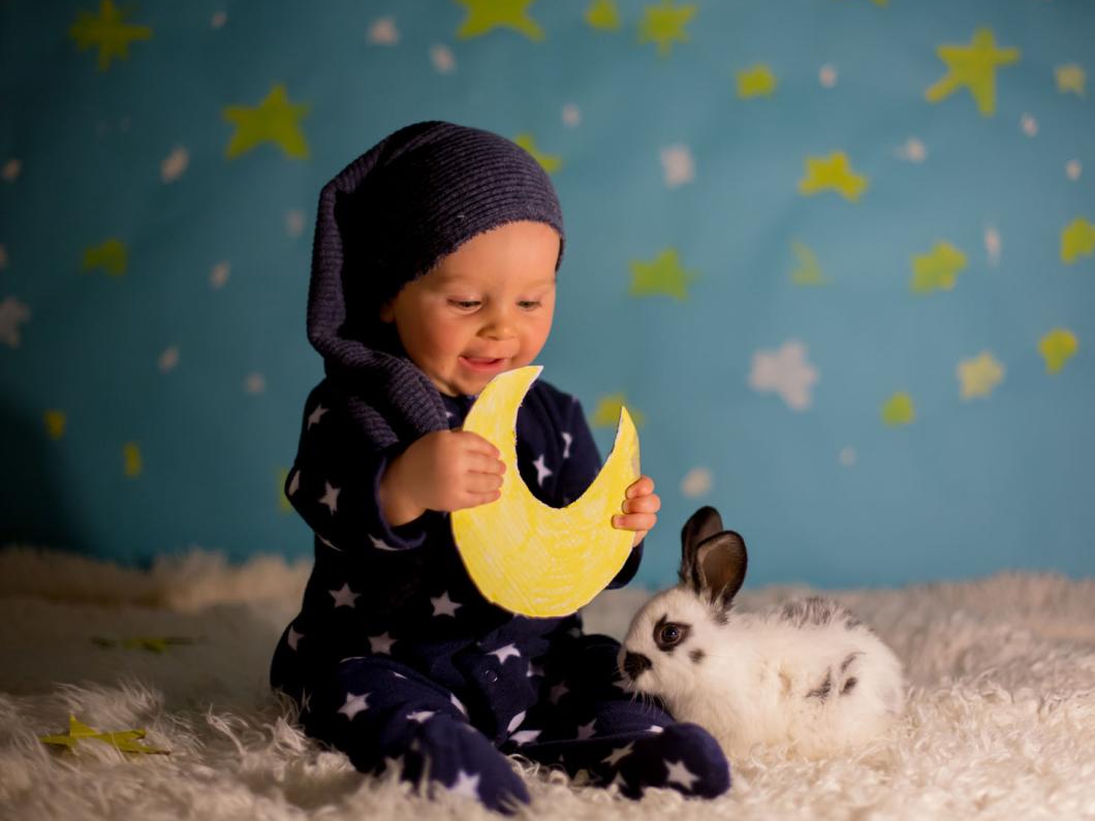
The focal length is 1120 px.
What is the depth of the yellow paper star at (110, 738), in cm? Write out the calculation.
Opposite edges: (57, 733), (168, 754)
True size ≈ 9.9 cm
Size in pixels = sqrt((168 - 57)^2 + (754 - 733)^2) = 113 px
Depth = focal length * true size / size in pixels = 1120 * 9.9 / 113 = 98.1 cm
